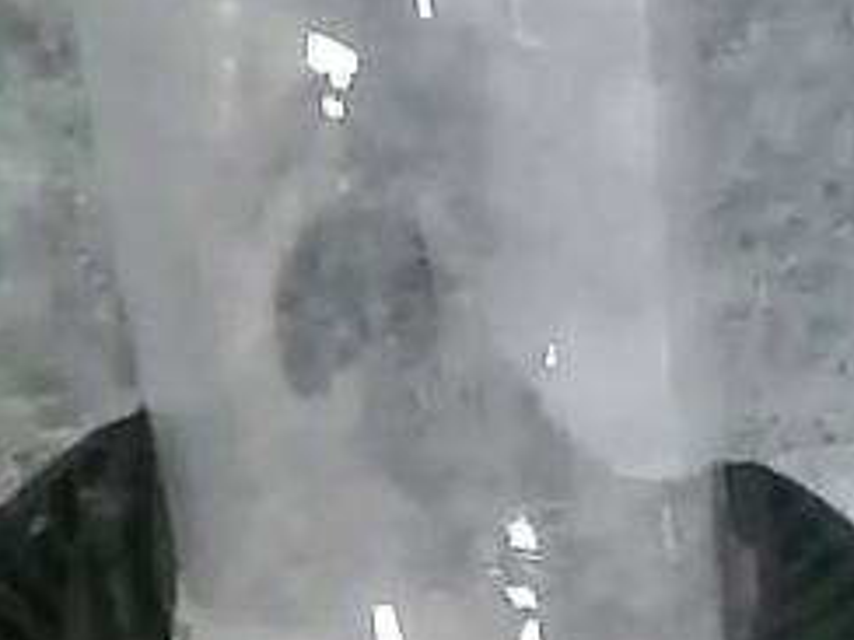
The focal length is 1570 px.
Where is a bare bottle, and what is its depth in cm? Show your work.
Pixel: (404, 208)
Endpoints: (119, 290), (711, 227)
Apparent span = √((711 - 119)² + (290 - 227)²) = 595 px
True span ≈ 4.9 cm
Distance = focal length · true span / apparent span = 1570 · 4.9 / 595 = 12.9 cm
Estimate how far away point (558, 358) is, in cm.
12.5
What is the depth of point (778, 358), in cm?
14.0
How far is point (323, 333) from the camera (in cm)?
12.1
